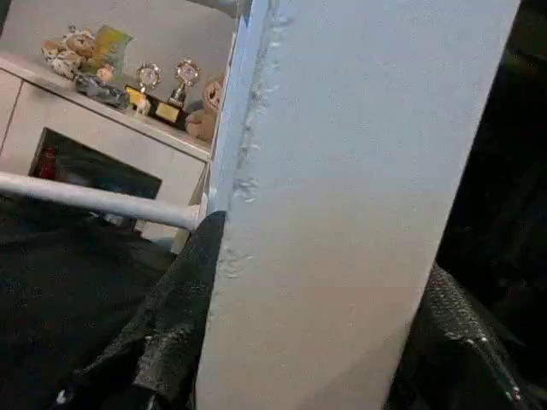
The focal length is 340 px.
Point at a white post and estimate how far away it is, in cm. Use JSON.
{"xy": [367, 100], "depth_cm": 6.3}
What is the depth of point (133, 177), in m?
0.650
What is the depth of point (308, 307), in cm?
7.0
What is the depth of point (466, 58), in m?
0.063
